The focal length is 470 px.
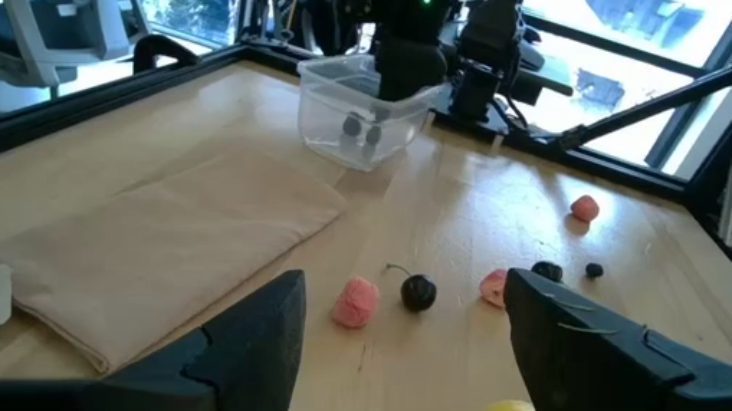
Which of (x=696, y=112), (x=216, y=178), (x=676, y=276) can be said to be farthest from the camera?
(x=696, y=112)

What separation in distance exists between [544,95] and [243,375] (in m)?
0.956

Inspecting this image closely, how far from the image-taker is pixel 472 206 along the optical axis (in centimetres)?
50.2

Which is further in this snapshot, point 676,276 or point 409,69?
point 676,276

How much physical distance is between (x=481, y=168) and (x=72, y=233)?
46.9 cm

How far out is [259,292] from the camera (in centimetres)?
9.3

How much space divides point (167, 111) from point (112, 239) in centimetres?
25.2

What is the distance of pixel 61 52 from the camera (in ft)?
4.559

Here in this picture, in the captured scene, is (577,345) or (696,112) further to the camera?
(696,112)

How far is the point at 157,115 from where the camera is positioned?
1.598ft

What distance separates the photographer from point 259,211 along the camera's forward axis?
0.361m

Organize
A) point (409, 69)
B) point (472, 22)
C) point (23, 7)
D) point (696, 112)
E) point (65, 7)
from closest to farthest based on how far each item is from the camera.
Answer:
point (409, 69) < point (472, 22) < point (23, 7) < point (65, 7) < point (696, 112)

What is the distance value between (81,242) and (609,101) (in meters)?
3.627

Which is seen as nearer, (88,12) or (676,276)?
(676,276)

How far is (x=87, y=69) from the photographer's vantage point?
5.004 ft

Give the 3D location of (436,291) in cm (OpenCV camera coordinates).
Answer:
(5.4, 6.6, 35.6)

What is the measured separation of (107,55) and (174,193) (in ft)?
4.750

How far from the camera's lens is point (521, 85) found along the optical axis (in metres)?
0.890

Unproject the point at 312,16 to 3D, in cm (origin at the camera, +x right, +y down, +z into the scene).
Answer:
(-30.4, -107.9, 266.0)

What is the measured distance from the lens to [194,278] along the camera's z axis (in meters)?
0.281

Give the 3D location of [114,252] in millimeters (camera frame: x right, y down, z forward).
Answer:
(-152, 28, 279)

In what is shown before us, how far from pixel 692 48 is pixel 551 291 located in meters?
3.712

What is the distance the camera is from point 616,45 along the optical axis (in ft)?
10.228
